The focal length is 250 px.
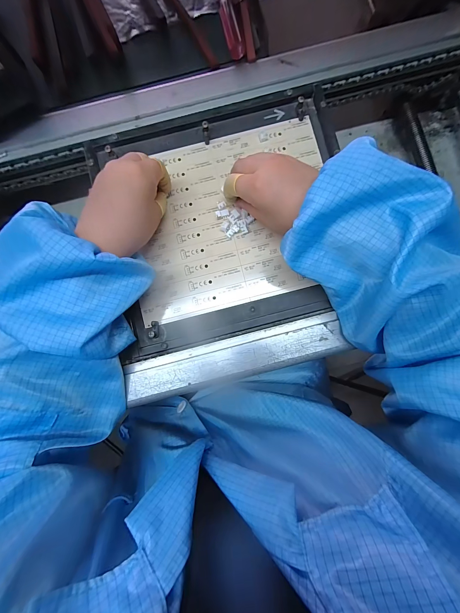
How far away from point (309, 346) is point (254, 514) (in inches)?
6.57

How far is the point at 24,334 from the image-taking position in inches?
8.07

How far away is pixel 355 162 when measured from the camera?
0.197 metres

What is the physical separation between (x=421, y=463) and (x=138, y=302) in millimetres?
327

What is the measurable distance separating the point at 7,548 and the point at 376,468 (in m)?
0.273

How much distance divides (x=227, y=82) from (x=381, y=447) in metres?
0.436

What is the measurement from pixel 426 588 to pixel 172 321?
0.914 feet

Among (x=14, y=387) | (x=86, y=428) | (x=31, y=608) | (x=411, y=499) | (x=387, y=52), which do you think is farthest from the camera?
(x=387, y=52)

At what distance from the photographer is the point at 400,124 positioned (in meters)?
0.416

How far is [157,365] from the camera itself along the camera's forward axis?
29.3cm

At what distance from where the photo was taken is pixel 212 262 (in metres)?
0.309

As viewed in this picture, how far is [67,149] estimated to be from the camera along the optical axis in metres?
0.324

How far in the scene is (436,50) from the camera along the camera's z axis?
1.046 feet

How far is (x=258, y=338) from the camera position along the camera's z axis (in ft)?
0.967

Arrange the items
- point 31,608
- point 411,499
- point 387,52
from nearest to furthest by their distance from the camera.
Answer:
point 31,608 → point 411,499 → point 387,52

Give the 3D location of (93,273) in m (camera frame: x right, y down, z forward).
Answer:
(-0.121, -0.029, 0.223)

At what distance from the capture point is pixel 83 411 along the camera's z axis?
0.256 m

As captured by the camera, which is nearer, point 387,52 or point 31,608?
point 31,608

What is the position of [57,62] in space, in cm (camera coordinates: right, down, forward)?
(-22.3, -31.6, 32.5)

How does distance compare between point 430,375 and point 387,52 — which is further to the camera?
point 387,52

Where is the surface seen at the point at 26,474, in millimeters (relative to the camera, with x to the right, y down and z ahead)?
(-154, 127, 191)

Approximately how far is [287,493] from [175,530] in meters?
0.086

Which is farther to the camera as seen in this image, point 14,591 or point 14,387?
point 14,387
